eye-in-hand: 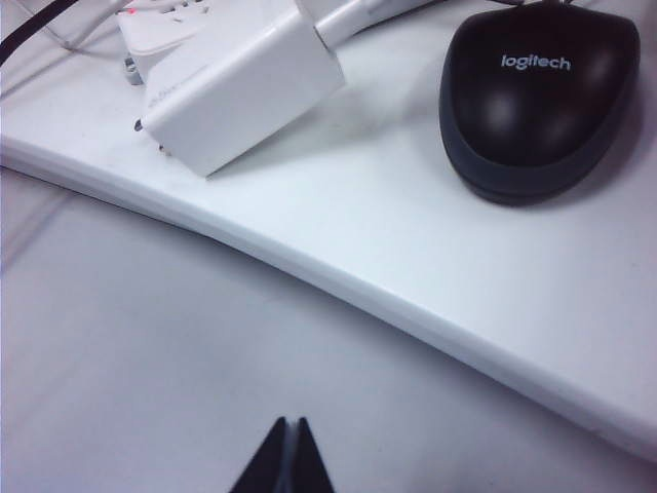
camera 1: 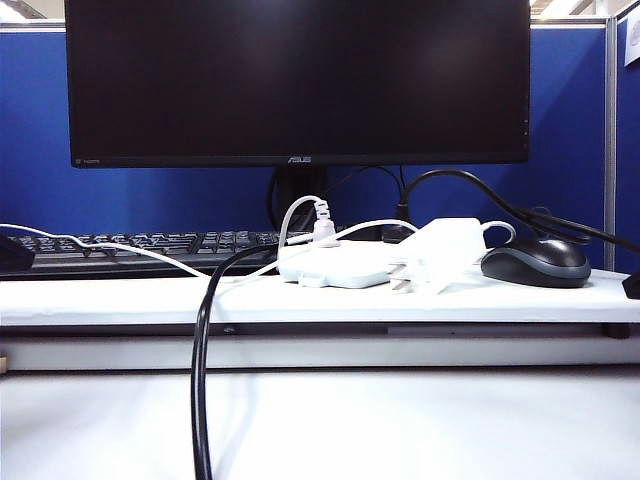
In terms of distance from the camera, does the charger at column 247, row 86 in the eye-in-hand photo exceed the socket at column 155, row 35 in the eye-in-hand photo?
Nope
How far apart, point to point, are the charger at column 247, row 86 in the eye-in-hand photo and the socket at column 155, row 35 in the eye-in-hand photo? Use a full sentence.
Going straight from the charger at column 247, row 86 in the eye-in-hand photo to the socket at column 155, row 35 in the eye-in-hand photo covers 8.1 cm.
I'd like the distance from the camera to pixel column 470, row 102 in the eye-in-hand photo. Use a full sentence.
The picture puts pixel column 470, row 102 in the eye-in-hand photo at a depth of 14.7 cm.
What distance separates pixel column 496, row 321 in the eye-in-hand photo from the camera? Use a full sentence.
In camera coordinates, pixel column 496, row 321 in the eye-in-hand photo has a depth of 12.7 cm.
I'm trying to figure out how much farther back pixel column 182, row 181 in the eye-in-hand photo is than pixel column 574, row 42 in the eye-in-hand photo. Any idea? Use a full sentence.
Behind pixel column 574, row 42 in the eye-in-hand photo, at a greater camera distance, sits pixel column 182, row 181 in the eye-in-hand photo, by 3.9 cm.
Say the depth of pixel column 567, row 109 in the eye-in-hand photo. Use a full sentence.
The camera sees pixel column 567, row 109 in the eye-in-hand photo at a depth of 13.7 cm.
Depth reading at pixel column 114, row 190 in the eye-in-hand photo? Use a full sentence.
From the lens, pixel column 114, row 190 in the eye-in-hand photo is about 19.9 cm away.
